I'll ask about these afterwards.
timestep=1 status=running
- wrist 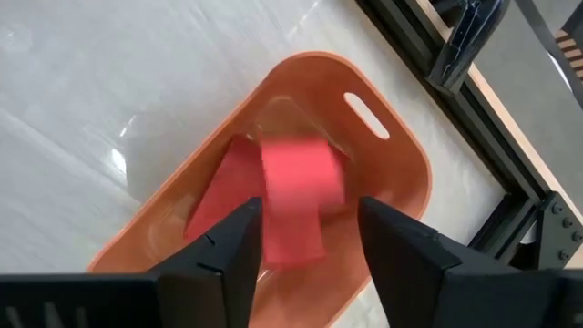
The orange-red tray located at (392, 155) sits 16.2 cm from the camera.
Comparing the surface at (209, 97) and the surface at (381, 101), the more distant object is the surface at (209, 97).
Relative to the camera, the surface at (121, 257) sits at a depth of 14.7 cm.
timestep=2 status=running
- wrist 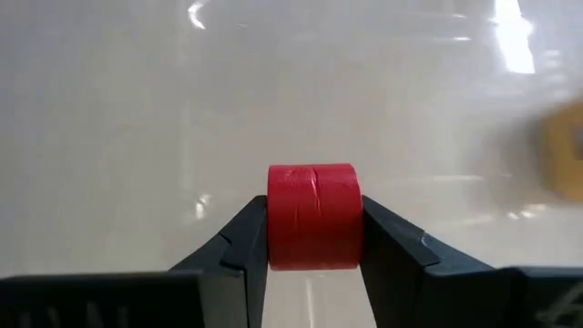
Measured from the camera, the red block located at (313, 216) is 8.8 cm away.
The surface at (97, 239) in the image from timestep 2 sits 19.8 cm from the camera.
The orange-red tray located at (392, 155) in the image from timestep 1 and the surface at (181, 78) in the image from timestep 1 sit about 12.6 cm from each other.
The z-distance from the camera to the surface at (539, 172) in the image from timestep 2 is 26.8 cm.
